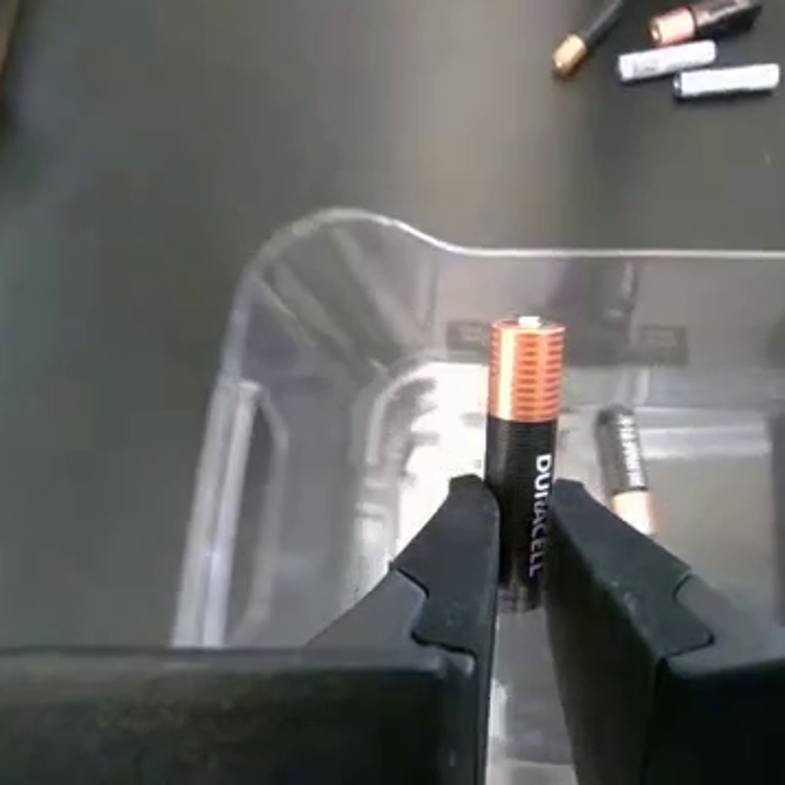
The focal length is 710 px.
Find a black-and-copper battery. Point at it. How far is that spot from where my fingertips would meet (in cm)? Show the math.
Where the fingertips would meet: pixel (518, 519), depth ≈ 11.0 cm
Black-and-copper battery: pixel (526, 337), depth ≈ 10.2 cm
Forward = object depth − fingertip depth = 10.2 − 11.0 = -0.8 cm
Right of the fingertips ≈ 0.1 cm
Down from the fingertips ≈ -2.7 cm
Straight-line distance = √(forward² + right² + down²) = √((-0.8)² + 0.1² + (-2.7)²) = 2.8 cm
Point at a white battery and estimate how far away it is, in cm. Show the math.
Position in the image: (654, 62)
Edge pixels: (619, 69), (715, 52)
Size in the image = √((715 − 619)² + (69 − 52)²) = 97 px
Real size ≈ 4.4 cm
Distance from the camera = focal length × real size ÷ size in the image = 710 × 4.4 ÷ 97 = 32.2 cm
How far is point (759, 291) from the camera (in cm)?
29.9
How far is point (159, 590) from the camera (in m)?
0.294
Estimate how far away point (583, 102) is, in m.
0.337
